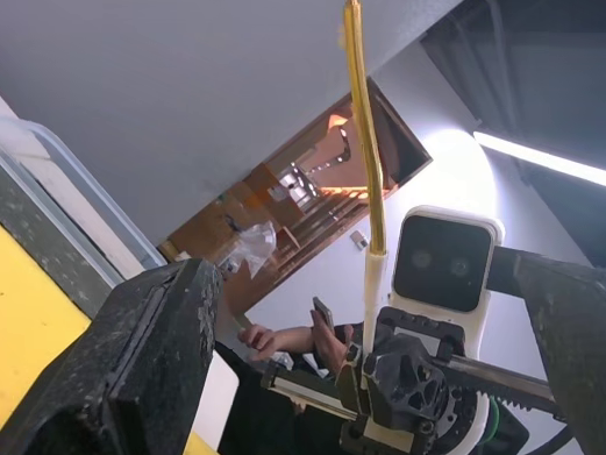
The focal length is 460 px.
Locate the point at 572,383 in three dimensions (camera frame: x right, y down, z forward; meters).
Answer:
(0.049, 0.028, 0.080)

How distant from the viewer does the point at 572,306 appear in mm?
81

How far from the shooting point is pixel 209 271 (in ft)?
0.318

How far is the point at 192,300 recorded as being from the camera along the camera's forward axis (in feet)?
0.273

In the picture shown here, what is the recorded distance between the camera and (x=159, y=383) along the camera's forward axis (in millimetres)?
69

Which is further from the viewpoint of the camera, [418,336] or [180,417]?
[418,336]

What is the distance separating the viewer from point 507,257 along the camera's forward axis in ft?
0.647

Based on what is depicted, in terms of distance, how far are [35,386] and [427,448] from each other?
0.155 metres

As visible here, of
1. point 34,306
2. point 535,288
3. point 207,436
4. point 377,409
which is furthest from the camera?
point 207,436

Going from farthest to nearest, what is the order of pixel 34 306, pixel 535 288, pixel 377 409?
pixel 34 306
pixel 377 409
pixel 535 288

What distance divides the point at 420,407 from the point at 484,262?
0.069 m

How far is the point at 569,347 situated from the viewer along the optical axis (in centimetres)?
8.2

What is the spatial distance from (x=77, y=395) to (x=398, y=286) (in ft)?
0.541

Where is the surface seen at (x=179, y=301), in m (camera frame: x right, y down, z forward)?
(-0.020, 0.012, 0.077)

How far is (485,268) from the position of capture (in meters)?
0.193

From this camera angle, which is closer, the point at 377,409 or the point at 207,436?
the point at 377,409

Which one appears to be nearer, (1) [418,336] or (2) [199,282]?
(2) [199,282]

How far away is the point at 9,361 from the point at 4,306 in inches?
1.77

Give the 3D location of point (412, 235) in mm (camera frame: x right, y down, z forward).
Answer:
(49, 4, 206)

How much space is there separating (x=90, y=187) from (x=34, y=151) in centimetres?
6.3

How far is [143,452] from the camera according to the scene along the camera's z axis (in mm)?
66

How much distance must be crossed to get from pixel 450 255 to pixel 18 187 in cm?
34.6

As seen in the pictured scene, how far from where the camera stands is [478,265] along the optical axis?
193 mm
